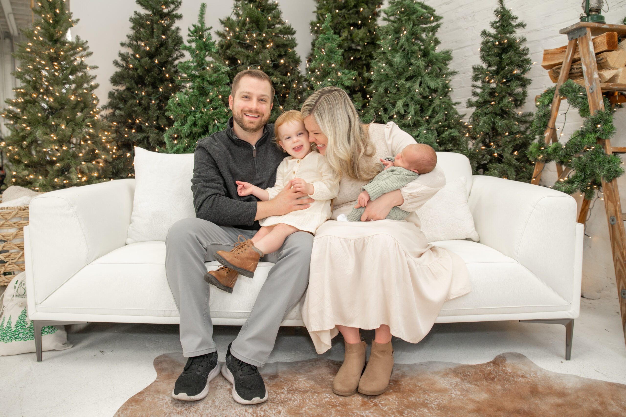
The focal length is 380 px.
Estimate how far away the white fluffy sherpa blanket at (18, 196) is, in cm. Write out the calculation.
Opposite edges: (1, 195), (41, 193)
Actual size ≈ 32.1 cm
Size in the image = √((41 − 1)² + (195 − 193)²) = 40 px
Depth = focal length × actual size / size in the image = 380 × 32.1 / 40 = 304.9 cm
